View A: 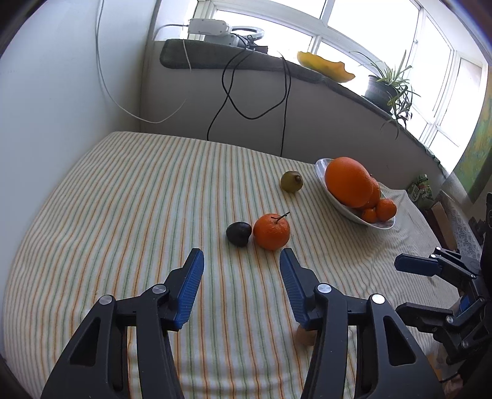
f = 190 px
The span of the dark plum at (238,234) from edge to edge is 2.4cm.
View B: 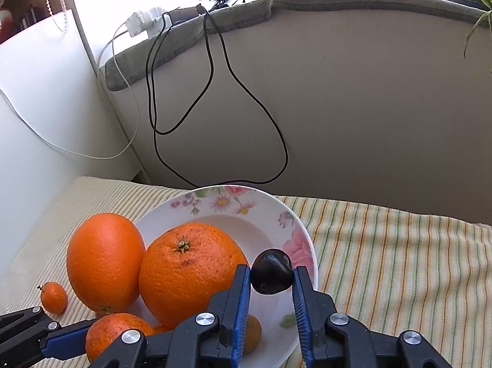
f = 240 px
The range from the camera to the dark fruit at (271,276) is 11.0cm.
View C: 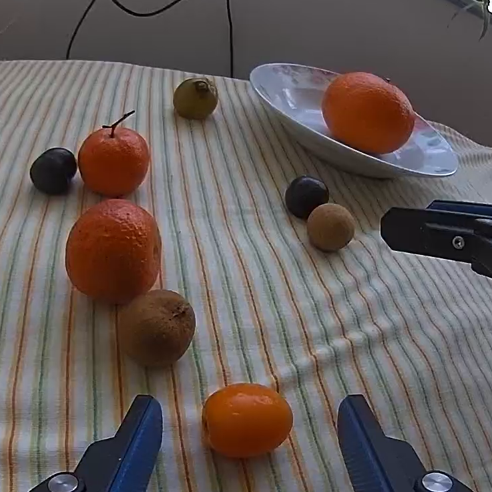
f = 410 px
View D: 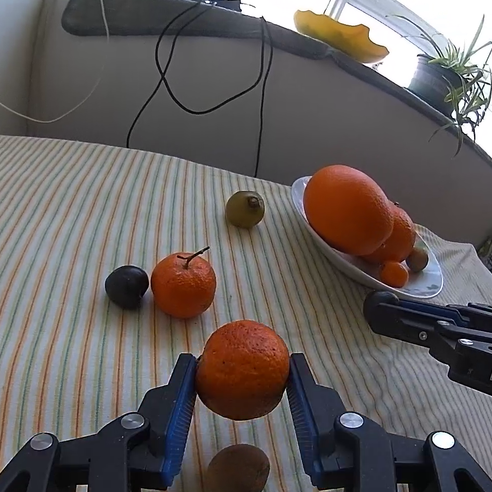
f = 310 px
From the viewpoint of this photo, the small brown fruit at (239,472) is 10.4cm away.
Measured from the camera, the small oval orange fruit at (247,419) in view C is 11.6cm away.
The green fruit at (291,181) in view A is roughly 3.4cm across.
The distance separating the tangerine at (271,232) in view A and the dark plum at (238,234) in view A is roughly 3.1cm.
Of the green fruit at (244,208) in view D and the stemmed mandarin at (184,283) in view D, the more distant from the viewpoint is the green fruit.
